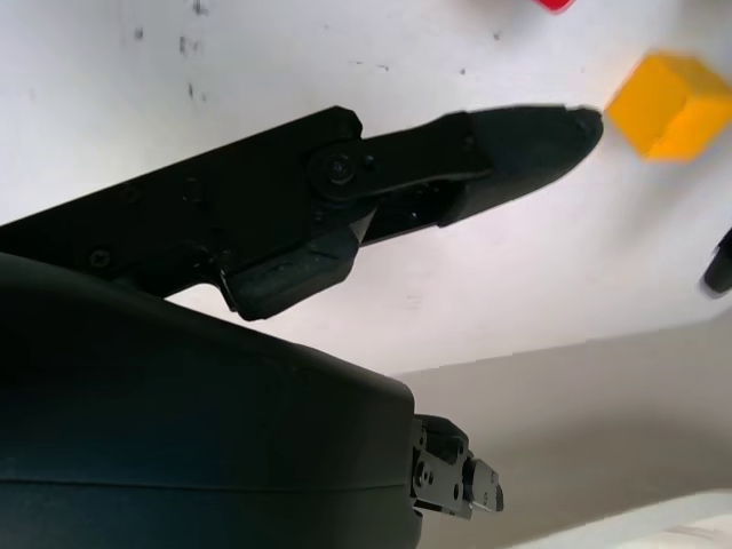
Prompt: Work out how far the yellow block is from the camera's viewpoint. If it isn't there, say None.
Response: 266 mm

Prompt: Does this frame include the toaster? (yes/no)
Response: no

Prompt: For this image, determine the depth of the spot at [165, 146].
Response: 261 mm

